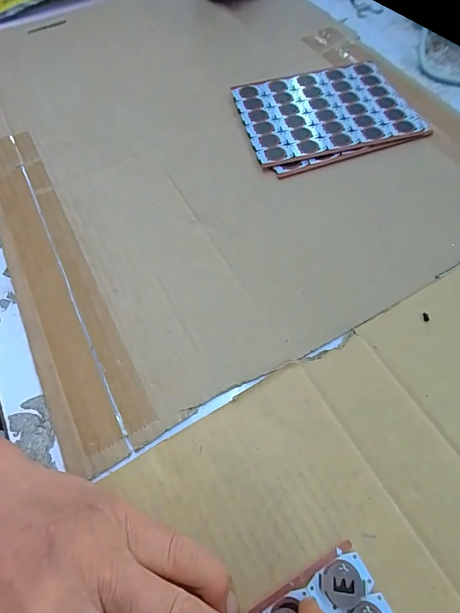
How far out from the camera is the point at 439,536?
17.2 cm

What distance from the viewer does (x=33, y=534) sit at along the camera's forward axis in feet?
0.466

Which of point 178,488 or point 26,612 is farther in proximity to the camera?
point 178,488

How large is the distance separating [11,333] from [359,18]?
21.23 inches

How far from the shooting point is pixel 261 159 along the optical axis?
29.8 cm

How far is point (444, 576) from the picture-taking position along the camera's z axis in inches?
6.48

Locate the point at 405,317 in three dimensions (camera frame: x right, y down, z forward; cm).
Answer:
(11.8, 0.7, 22.8)

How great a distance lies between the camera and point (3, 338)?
23.3 centimetres

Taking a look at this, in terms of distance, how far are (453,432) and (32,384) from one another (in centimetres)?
25.7

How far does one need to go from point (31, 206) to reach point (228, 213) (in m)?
0.168

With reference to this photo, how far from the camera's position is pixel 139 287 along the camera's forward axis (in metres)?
0.246

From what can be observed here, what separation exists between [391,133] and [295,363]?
23.8 centimetres

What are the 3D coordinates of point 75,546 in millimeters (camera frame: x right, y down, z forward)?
(-62, 96, 135)

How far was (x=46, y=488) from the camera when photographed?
0.542 feet

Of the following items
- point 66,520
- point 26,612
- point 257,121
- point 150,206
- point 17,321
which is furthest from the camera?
point 257,121

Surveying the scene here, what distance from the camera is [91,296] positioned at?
0.799ft

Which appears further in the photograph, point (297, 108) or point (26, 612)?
point (297, 108)

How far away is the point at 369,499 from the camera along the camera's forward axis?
0.180 m

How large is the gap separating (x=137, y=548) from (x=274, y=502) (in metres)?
0.072

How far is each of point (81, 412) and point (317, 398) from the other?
5.68 inches

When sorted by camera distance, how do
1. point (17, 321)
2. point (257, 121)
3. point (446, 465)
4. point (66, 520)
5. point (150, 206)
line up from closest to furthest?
1. point (66, 520)
2. point (446, 465)
3. point (17, 321)
4. point (150, 206)
5. point (257, 121)

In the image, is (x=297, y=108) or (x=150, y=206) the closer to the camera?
(x=150, y=206)

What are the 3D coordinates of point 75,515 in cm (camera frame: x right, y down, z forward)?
(-6.8, 9.2, 14.9)
